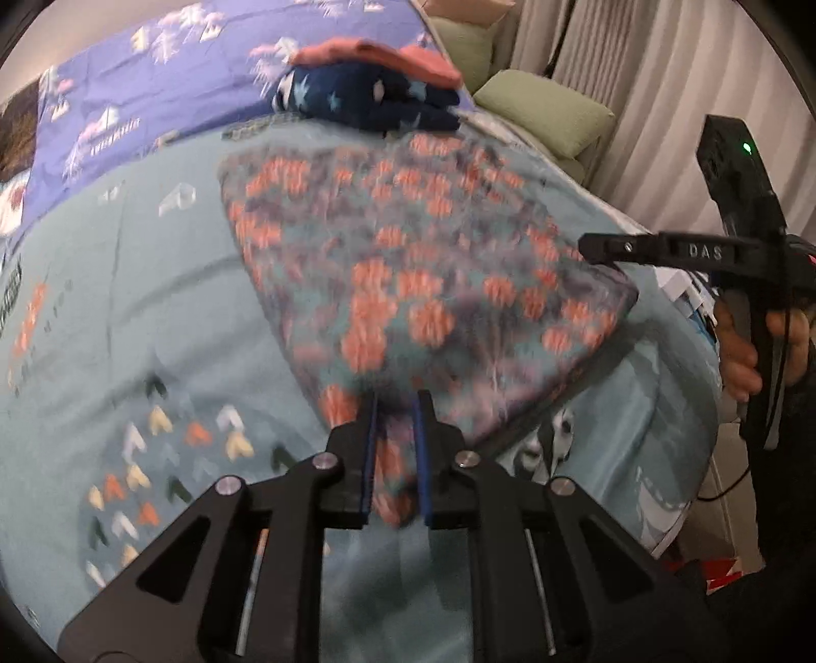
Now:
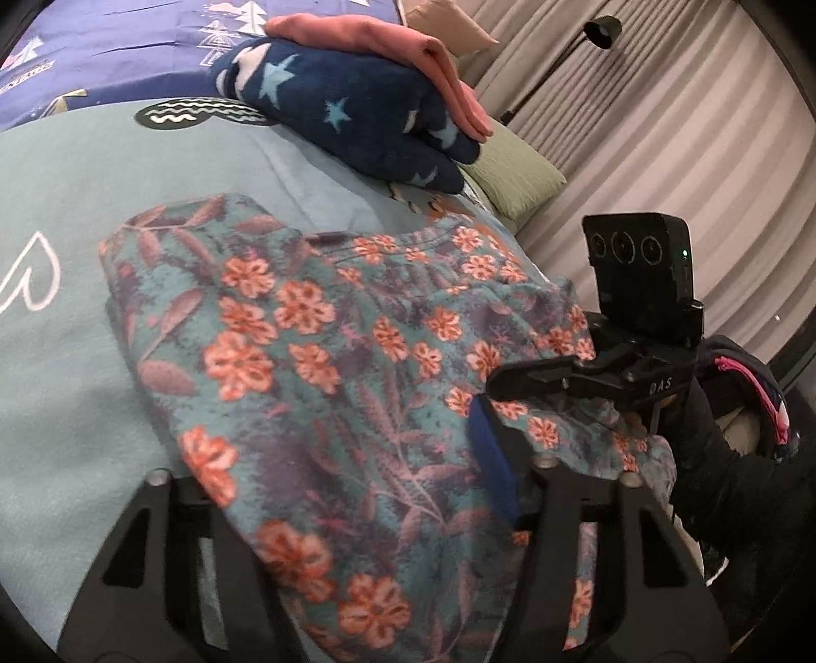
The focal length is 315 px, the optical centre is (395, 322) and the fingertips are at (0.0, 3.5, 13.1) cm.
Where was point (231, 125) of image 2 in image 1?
[283, 125]
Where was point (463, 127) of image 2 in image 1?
[429, 82]
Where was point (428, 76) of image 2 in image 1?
[371, 62]
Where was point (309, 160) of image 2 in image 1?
[328, 131]
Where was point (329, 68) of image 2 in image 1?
[324, 76]
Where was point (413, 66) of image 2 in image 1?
[359, 59]
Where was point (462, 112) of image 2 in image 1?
[422, 74]
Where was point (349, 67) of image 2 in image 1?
[332, 72]
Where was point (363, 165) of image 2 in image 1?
[359, 123]
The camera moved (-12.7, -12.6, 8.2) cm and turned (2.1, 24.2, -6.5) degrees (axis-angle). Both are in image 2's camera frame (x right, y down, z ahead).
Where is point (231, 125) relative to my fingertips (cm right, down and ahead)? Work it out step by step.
Match in image 1: (283, 125)
Lens distortion: too large to triangulate
Estimated depth ≈ 19.4 cm
Right of the camera ≈ -13.4 cm
Down from the camera ≈ -16.1 cm
Offset = (right, down, depth) - fingertips = (-13.4, -16.1, 19.4) - (0.0, 3.5, 13.1) = (-13.4, -19.6, 6.3) cm
Between the fingers? no
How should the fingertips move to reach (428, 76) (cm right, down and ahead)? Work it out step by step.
Match in image 1: (371, 62)
Lens distortion: large, but it has little effect on this depth
With the camera's turn undone = (371, 62) rotated by (-2.1, -24.2, 6.5) degrees = (261, 45)
Disparity in x = 261 - 428 = -167 px
Pixels from centre = 261 - 395 = -134 px
Depth = (focal length * move right - pixels from centre * move ahead) / disparity = (315 * (-12.7) - (-134) * 8.2) / (-167) = (-4000.5 - (-1098.8)) / (-167) = -2901.7 / (-167) = 17.4 cm
Right of the camera ≈ 2.4 cm
Down from the camera ≈ -17.7 cm
Offset = (right, down, depth) - fingertips = (2.4, -17.7, 17.4) - (0.0, 3.5, 13.1) = (2.4, -21.2, 4.3) cm
Between the fingers? no
